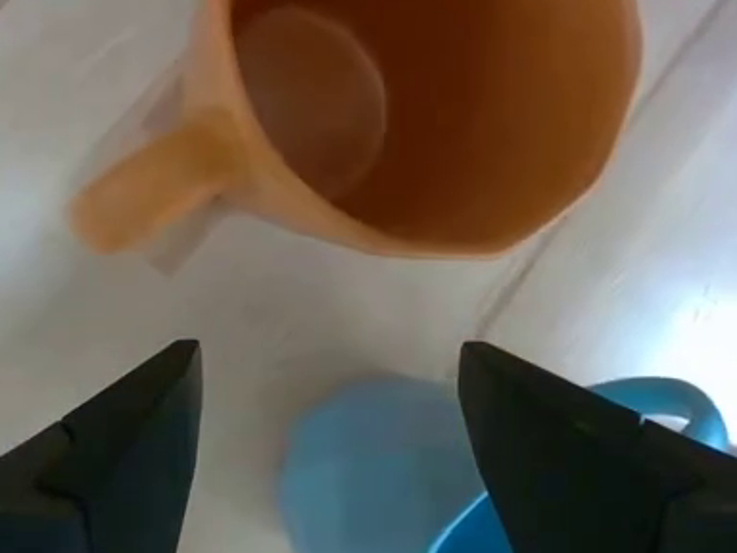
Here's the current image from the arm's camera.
am i left of the orange plastic mug
(yes/no)
Answer: Yes.
The light blue cup is on the left or the right of the end effector?
Answer: Right.
Left or right: which way must the jaws travel to line up with the handle at (179, 173)?
Answer: Left.
How far in front of the tool tip does the handle at (179, 173) sit along the gripper's axis, ignoring sideways offset, in centimetres?
Answer: 1.4cm.
